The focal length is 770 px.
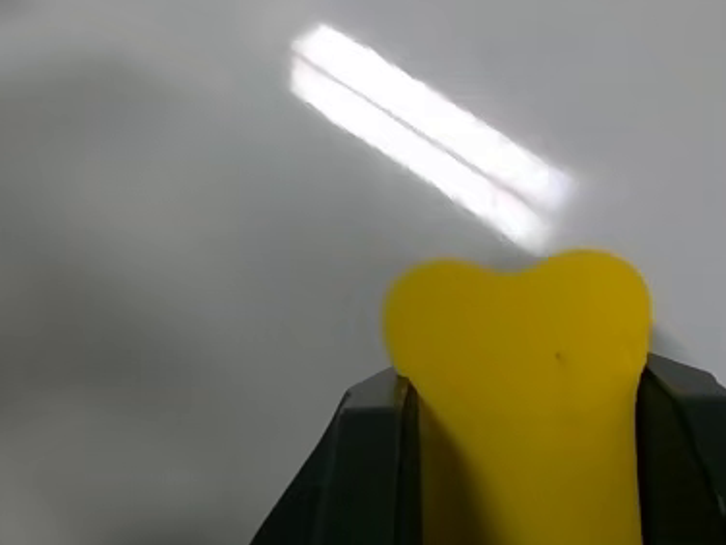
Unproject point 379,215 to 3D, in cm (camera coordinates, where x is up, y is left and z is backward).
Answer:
(1.0, -0.3, -14.0)

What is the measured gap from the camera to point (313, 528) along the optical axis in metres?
0.07

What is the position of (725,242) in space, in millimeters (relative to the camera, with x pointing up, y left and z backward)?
(5, -60, -121)

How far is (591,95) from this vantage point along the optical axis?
0.13 m

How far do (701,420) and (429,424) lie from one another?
3.1 cm

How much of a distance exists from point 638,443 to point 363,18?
9.7cm

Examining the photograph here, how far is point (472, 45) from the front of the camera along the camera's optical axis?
0.14 m

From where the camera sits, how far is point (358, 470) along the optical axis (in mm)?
71

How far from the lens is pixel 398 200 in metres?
0.14

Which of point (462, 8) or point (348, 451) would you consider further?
point (462, 8)

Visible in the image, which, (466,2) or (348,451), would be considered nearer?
(348,451)

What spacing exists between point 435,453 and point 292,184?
7.1cm

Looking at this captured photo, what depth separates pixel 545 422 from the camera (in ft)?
0.28

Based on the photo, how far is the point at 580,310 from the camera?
3.46 inches

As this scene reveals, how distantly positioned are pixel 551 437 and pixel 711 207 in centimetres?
6.1

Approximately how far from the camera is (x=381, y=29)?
0.15 metres

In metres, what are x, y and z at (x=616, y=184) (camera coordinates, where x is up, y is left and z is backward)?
(0.015, -0.044, -0.128)

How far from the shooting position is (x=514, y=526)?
8.3cm

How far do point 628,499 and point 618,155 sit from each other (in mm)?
68
